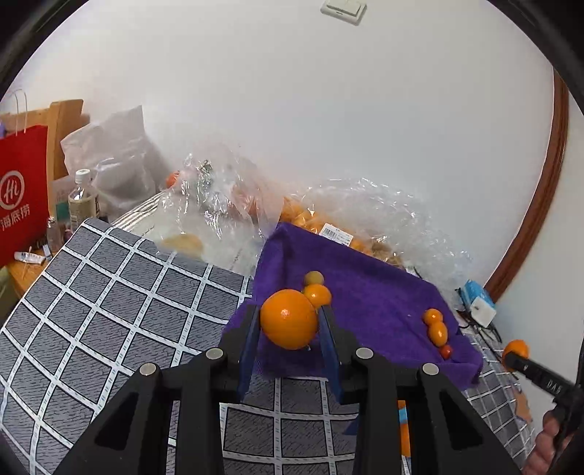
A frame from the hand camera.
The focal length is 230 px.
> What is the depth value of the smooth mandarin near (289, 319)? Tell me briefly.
Measured from the camera, the smooth mandarin near (289, 319) is 10.5 cm away.
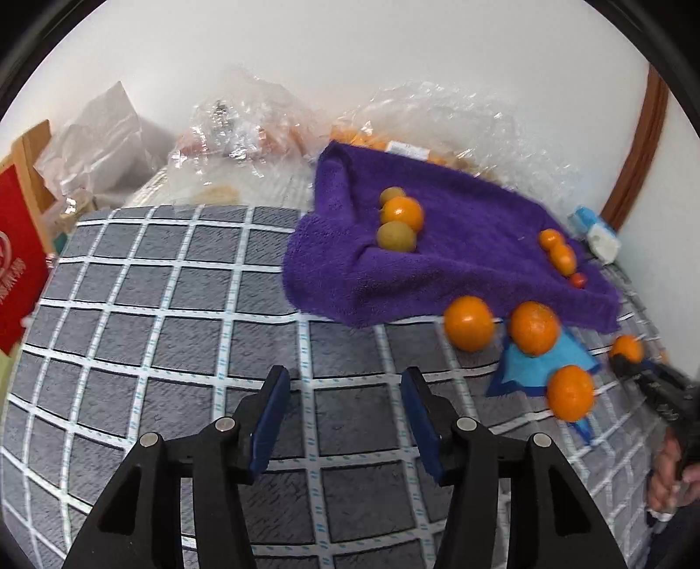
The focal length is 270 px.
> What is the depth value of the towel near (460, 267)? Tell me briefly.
Measured from the camera, the towel near (460, 267) is 14.3 cm away.
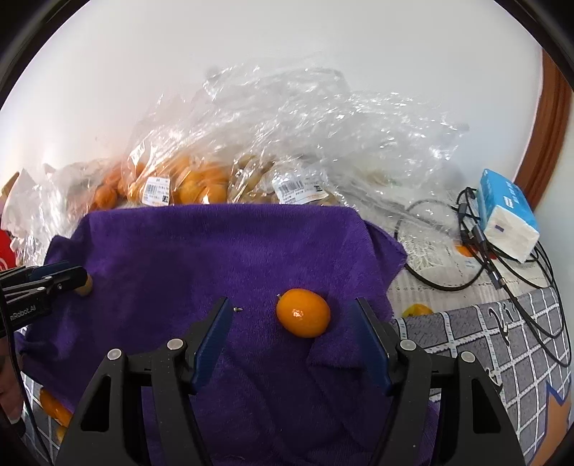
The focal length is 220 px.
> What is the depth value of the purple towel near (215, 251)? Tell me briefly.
Measured from the camera, the purple towel near (215, 251) is 19.5 cm away.
